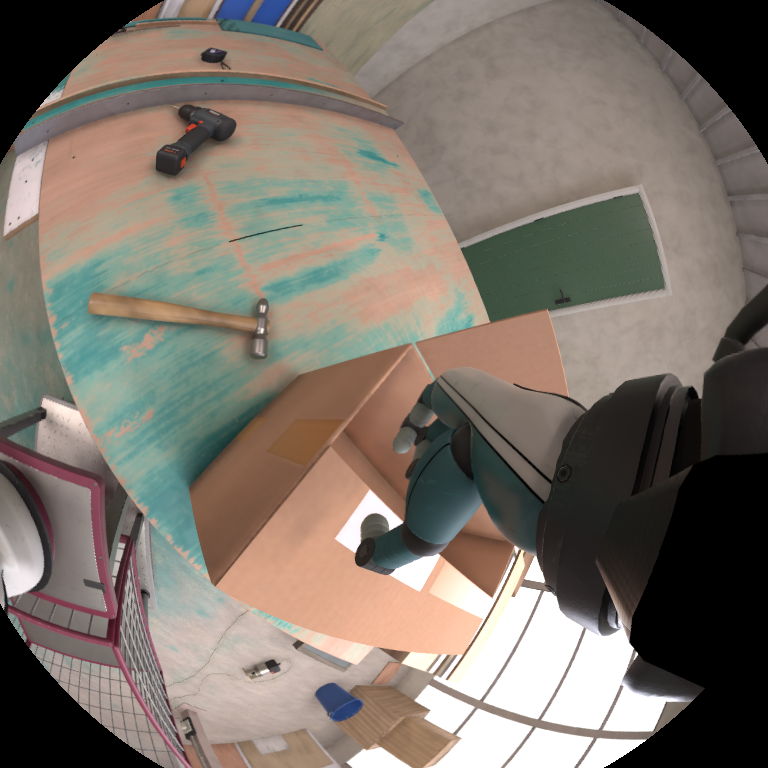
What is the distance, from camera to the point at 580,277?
1.657 meters

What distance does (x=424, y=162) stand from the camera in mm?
1958

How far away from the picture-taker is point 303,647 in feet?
2.752

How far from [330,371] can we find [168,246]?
0.353 metres

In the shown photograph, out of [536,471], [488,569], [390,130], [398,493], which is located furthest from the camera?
[390,130]

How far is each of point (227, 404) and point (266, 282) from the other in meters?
0.223

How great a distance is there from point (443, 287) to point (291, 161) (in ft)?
1.954

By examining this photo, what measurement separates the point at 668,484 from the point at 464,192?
2724 millimetres

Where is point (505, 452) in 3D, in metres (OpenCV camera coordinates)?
(0.032, 0.018, 0.063)

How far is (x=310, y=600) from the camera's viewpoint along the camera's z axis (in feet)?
0.500

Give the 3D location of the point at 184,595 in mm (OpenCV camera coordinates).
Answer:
(-918, 973, 698)

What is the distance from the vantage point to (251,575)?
0.129m

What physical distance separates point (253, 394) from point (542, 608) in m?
3.138

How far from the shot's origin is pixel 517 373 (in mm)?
221

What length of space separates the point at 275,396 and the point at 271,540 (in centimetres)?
30.6

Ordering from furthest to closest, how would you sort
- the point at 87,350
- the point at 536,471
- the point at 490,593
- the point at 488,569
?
the point at 488,569 > the point at 490,593 > the point at 87,350 > the point at 536,471

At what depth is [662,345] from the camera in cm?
142.8

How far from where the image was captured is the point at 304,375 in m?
0.421

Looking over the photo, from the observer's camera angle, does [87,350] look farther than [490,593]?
No

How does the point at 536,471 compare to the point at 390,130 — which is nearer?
the point at 536,471

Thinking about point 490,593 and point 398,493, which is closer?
point 490,593

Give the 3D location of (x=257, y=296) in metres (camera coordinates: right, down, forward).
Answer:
(-0.218, -0.151, 0.408)

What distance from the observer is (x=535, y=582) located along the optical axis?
1.944 meters
